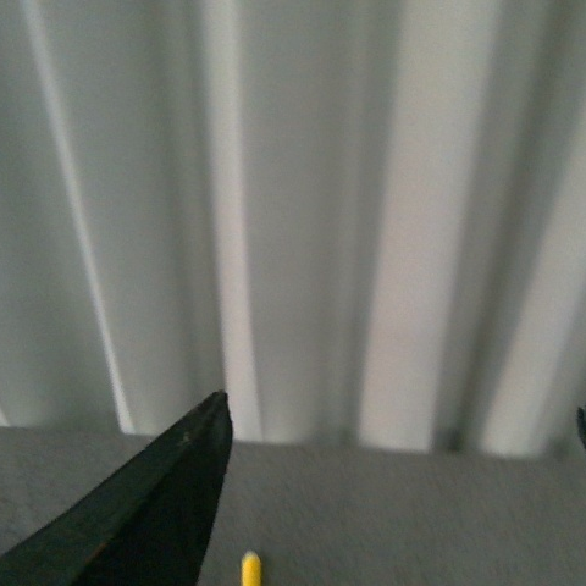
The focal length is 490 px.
**Question:** left or right of the gripper, the yellow pen @ column 252, row 562?
(a) right (b) left
**Answer:** b

**Question:** After a 0.081 metres push forward along its pointing axis, is the end effector still shy of the yellow pen @ column 252, row 562?
(a) Yes (b) No
**Answer:** a

**Question:** vertical offset of the yellow pen @ column 252, row 562 from the tool axis in the end effector's frame?
(a) down by 0.38 metres (b) up by 0.38 metres
**Answer:** a

